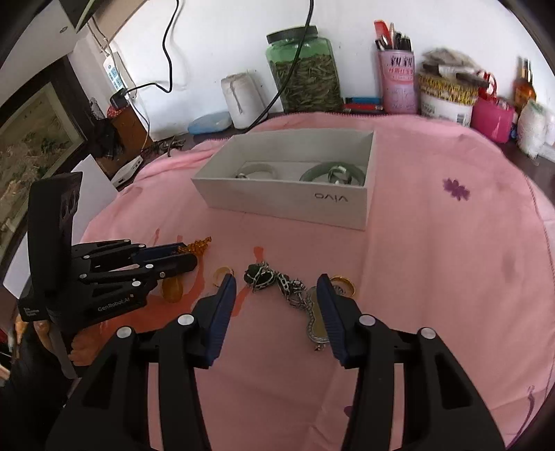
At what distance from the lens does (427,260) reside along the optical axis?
0.430 feet

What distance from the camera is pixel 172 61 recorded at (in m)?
0.366

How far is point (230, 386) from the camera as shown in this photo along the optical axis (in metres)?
0.116

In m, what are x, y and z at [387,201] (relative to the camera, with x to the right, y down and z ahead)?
(0.104, -0.024, 0.178)

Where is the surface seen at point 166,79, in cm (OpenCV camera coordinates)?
(-29.2, -39.5, 41.1)

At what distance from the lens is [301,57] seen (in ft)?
0.796

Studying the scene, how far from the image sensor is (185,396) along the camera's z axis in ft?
0.128

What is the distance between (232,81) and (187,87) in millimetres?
193

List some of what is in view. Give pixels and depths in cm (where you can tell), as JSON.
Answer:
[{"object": "gourd-shaped pendant", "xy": [313, 322], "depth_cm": 13.1}, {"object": "pink cloth", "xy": [450, 264], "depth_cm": 12.1}, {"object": "gold ring", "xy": [343, 283]}, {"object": "white box", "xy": [288, 204], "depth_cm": 18.5}]

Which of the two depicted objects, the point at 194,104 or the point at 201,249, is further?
the point at 194,104

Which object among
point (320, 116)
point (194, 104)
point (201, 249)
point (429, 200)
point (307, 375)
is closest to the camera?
point (307, 375)

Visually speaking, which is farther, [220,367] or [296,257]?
[296,257]

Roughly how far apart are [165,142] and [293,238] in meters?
0.589

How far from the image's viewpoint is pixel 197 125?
47.5cm

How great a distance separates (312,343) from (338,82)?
1.165ft

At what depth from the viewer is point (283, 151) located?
0.832 feet

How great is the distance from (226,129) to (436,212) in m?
0.441

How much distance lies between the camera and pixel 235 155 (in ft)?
0.903
